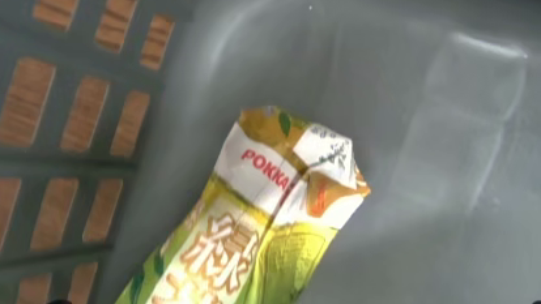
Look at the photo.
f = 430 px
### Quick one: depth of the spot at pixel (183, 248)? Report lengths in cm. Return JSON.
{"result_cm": 13.6}

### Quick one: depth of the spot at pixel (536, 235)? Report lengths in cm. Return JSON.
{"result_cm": 15.1}

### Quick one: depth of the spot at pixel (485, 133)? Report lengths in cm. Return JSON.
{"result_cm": 15.8}

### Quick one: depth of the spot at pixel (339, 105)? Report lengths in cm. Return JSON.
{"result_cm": 17.4}

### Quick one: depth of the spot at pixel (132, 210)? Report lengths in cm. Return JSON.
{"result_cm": 18.5}

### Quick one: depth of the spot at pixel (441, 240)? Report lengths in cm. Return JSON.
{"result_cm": 16.0}

